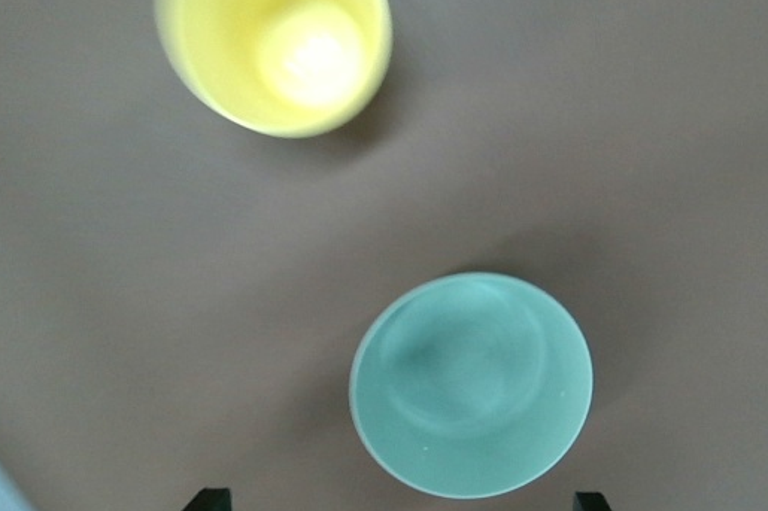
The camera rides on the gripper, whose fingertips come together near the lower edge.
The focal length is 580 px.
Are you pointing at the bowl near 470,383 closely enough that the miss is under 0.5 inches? No
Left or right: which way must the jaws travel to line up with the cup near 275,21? Looks like left.
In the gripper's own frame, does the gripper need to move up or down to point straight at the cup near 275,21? Go up.
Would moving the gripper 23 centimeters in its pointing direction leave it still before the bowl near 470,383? No
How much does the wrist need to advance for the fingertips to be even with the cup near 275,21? About 3.9 inches along the axis.
